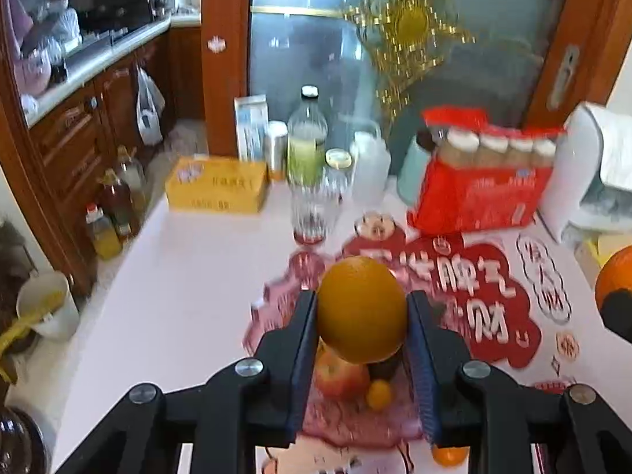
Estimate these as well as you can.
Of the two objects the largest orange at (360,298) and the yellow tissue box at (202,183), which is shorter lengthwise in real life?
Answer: the largest orange
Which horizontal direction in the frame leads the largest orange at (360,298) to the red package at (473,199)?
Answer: right
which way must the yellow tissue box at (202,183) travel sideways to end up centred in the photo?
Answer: right
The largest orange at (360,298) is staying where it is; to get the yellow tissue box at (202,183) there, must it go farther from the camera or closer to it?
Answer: closer
